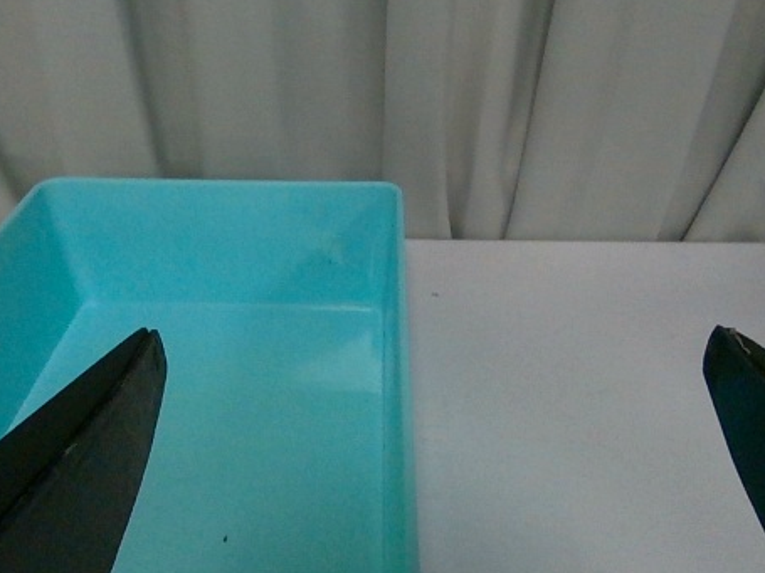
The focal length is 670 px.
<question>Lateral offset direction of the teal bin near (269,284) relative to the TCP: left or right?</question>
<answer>left</answer>
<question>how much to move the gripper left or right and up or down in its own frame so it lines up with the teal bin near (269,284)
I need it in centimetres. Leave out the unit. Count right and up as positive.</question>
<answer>-7.5, -22.4</answer>
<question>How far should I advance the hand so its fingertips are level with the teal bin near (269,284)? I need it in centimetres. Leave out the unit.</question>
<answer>30.1</answer>
